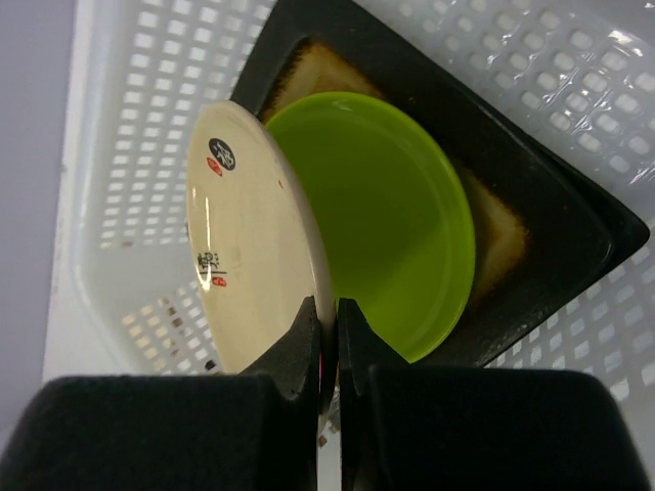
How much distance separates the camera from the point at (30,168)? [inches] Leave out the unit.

18.7

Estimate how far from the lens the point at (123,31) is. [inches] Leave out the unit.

7.6

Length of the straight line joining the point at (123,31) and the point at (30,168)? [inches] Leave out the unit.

15.2

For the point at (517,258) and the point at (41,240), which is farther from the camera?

point at (41,240)

